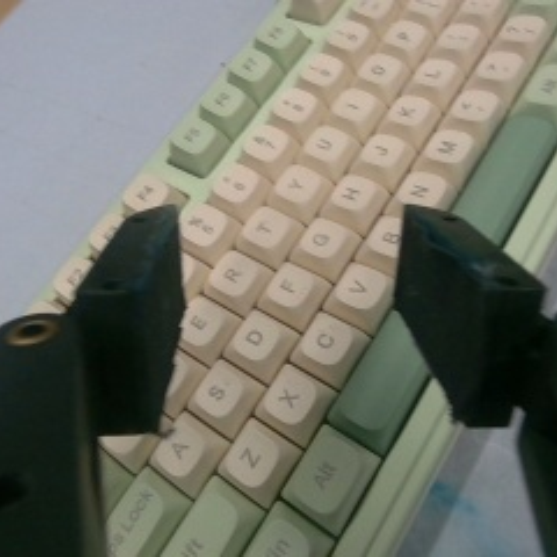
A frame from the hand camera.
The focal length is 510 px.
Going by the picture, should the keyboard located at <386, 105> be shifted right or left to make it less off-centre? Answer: Left.
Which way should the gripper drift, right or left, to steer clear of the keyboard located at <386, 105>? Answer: Left.
